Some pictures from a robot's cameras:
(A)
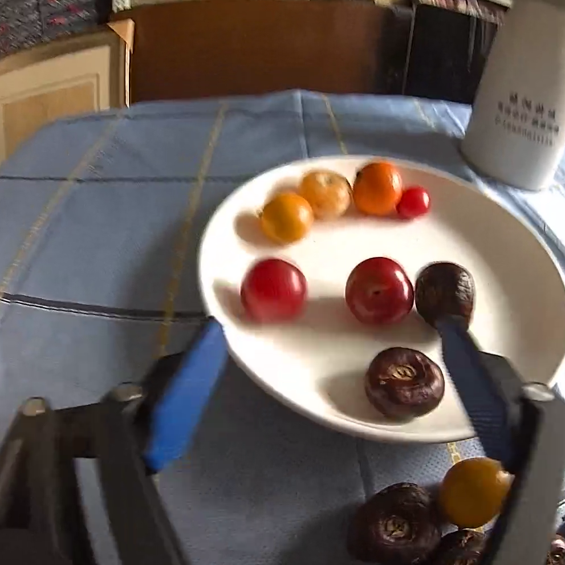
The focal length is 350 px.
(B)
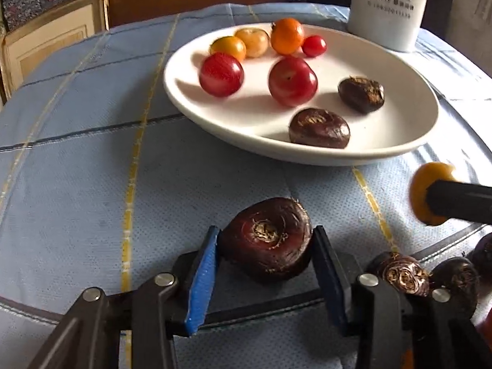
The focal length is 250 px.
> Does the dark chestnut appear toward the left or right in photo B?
right
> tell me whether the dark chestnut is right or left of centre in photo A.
right
